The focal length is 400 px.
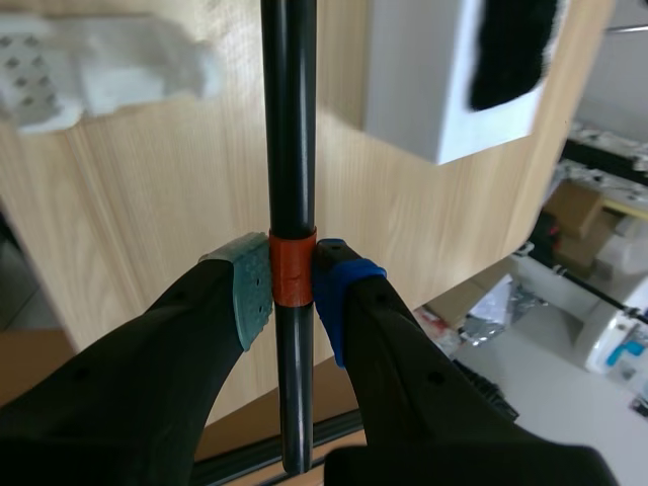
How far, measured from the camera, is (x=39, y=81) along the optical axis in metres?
0.170

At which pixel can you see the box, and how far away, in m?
(425, 91), 0.251 m

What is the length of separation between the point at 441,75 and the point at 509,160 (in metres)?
0.286

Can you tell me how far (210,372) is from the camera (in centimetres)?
8.6

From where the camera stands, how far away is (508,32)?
23.1 cm

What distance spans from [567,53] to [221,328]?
1.652 ft

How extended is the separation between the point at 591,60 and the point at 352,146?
0.367m

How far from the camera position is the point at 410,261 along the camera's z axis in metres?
0.456

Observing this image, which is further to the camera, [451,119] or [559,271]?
[559,271]

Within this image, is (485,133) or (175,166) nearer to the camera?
(175,166)

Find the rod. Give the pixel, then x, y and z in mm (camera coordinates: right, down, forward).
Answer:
(289,122), at (-10, -29, 96)

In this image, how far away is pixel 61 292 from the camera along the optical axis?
0.234 metres

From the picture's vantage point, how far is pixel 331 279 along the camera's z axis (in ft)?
0.330

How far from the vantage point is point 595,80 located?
66.86 inches

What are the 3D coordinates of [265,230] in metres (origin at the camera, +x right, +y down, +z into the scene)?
(-0.050, -0.008, 0.309)

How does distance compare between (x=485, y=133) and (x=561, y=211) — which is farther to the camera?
(x=561, y=211)

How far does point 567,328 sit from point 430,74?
237.5cm

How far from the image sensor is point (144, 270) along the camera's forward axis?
0.860 feet

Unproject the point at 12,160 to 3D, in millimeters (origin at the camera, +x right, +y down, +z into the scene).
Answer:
(-154, -39, 190)
